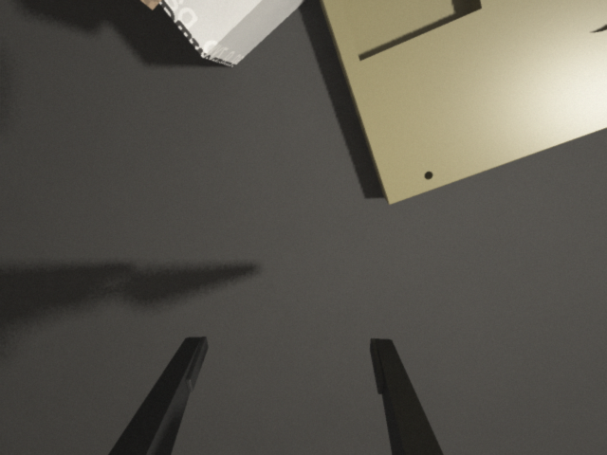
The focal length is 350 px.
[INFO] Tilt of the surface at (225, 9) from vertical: 90°
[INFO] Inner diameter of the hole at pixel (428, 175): 4 millimetres
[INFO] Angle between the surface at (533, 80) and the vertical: 90°
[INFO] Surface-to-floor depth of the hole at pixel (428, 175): 5 millimetres
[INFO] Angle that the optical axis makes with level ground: 69°
